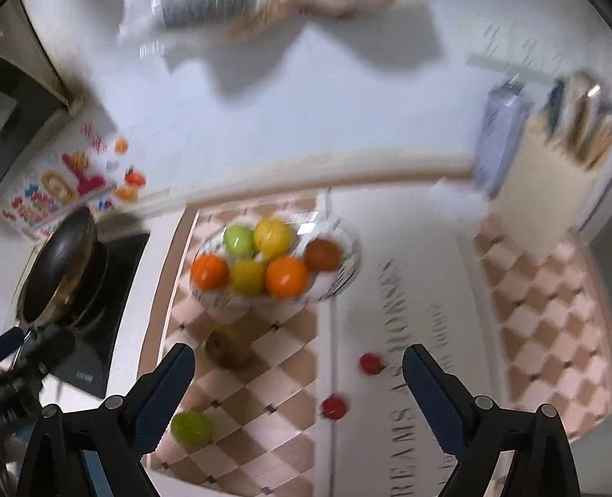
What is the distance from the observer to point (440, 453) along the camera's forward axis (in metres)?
0.222

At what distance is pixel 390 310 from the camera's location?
351 mm

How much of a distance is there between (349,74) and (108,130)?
47.6 cm

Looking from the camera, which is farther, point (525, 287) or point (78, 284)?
point (78, 284)

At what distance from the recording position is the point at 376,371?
0.290 metres

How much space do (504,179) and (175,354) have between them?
514 millimetres

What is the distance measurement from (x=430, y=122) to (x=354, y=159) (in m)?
0.170

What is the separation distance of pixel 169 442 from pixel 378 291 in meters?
0.394

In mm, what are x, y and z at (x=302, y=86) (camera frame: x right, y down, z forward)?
(-4, -269, 380)

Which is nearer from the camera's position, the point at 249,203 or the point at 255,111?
the point at 255,111

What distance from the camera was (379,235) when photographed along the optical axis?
427mm

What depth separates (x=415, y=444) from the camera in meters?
0.237

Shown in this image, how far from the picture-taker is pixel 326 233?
432 mm

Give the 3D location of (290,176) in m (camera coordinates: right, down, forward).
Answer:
(-0.030, -0.147, 0.527)

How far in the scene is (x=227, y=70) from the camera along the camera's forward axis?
346mm

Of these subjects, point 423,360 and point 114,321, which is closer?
point 423,360

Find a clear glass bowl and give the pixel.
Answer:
(342, 280)

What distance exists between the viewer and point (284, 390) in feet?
1.024
